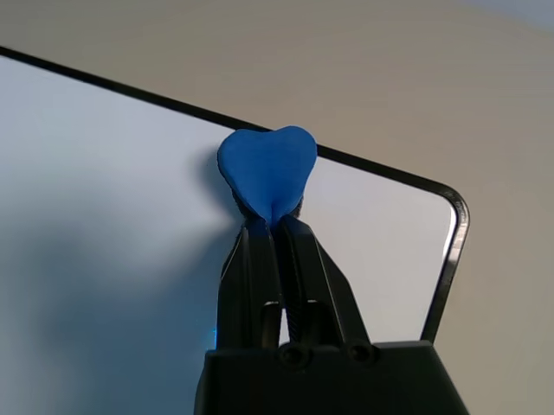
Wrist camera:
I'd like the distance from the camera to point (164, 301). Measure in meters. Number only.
0.163

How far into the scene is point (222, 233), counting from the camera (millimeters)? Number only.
167

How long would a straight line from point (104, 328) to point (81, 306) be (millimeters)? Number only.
16

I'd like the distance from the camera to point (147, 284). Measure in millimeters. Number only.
164

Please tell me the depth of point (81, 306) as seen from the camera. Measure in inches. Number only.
6.4

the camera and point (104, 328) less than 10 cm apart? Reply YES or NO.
NO

